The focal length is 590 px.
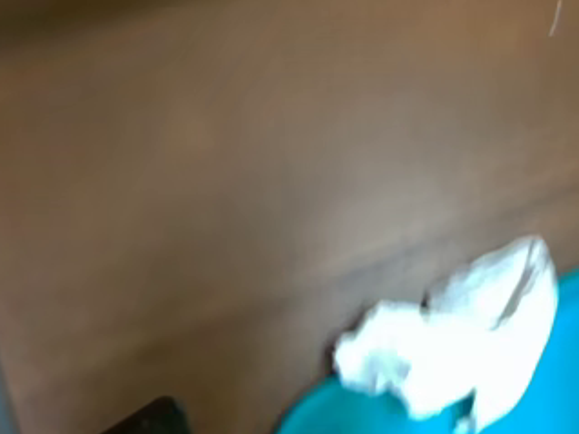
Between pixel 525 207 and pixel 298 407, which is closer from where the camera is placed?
pixel 298 407

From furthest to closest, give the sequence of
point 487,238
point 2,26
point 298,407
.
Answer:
point 2,26, point 487,238, point 298,407

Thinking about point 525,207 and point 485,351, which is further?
point 525,207

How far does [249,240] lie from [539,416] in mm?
165

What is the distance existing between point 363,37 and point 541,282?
15.5 cm

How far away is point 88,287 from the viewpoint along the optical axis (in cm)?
29.4

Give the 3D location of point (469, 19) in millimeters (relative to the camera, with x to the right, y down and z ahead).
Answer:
(97, -107, 307)

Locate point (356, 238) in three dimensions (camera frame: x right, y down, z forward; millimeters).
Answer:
(34, 11, 291)

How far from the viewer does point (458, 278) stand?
28.0cm

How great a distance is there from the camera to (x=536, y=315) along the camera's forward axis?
263 mm

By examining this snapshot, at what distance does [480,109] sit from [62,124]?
20.7cm

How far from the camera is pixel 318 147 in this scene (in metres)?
0.30

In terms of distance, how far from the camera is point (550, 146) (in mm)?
293

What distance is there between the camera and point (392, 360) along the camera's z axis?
26.7 cm

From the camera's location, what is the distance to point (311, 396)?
262 millimetres

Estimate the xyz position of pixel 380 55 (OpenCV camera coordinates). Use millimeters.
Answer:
(48, -85, 306)

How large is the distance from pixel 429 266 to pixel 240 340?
0.10m

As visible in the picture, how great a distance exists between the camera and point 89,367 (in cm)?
28.8

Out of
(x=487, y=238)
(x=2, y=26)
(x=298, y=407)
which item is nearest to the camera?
(x=298, y=407)

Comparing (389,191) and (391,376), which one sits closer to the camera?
(391,376)

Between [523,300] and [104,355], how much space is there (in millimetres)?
196

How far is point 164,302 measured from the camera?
291 millimetres

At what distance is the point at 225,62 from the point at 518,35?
156 mm
